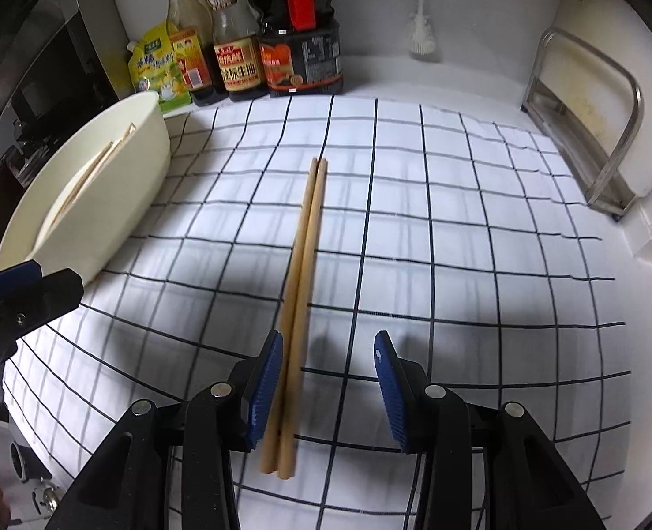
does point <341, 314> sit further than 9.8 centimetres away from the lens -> Yes
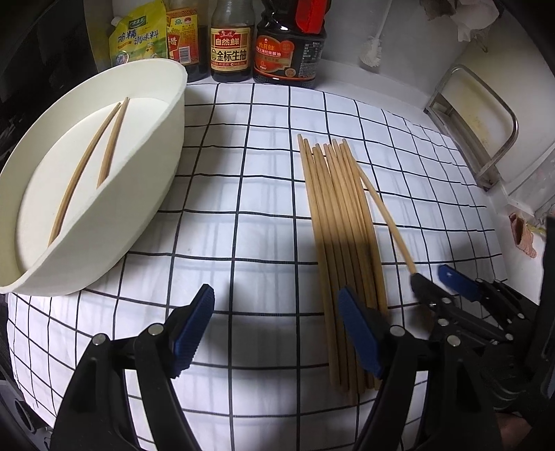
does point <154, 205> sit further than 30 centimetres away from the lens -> No
